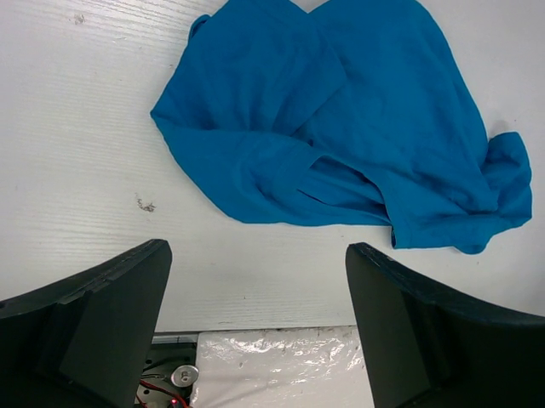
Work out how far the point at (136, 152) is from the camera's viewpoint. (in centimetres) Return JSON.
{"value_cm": 29.8}
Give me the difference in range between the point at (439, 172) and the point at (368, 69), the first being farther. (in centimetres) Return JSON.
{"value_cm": 6.7}
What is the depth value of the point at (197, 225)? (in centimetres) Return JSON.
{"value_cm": 33.4}
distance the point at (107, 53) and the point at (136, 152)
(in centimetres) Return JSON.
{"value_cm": 8.3}
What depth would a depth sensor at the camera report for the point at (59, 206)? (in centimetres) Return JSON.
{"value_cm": 29.2}
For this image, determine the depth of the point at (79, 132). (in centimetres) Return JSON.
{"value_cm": 28.1}
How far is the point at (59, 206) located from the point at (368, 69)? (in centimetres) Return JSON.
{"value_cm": 30.6}
